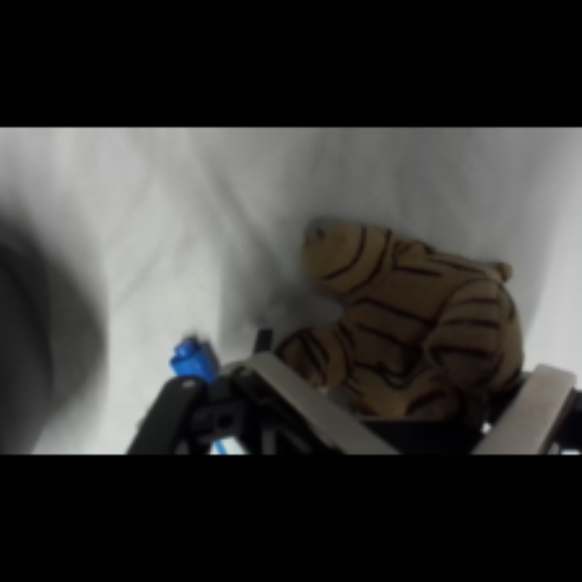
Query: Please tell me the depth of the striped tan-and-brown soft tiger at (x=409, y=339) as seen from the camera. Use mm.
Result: ~115 mm.
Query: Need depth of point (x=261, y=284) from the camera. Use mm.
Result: ~153 mm.
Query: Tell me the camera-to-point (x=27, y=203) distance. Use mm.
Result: ~143 mm.
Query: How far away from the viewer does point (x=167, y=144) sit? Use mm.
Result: ~136 mm.
